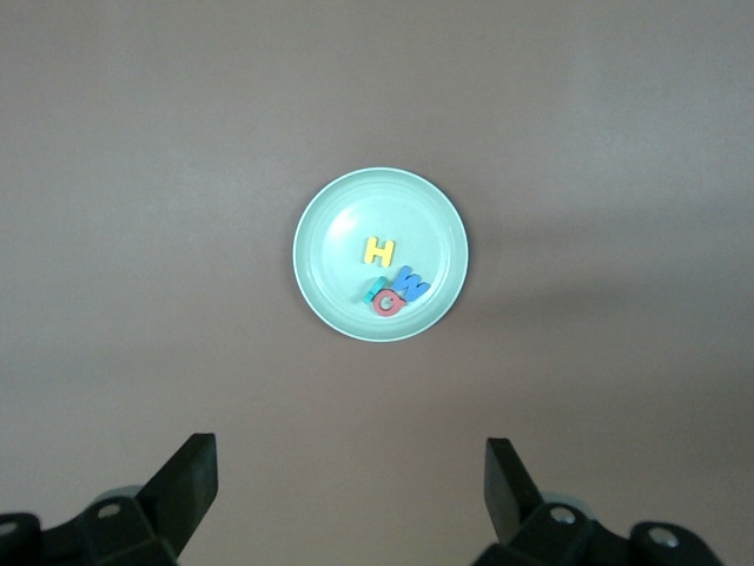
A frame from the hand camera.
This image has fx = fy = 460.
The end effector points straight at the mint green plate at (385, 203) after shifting 1.6 cm to the right and 12.8 cm up.
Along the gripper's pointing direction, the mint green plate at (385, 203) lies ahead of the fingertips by 38.0 cm.
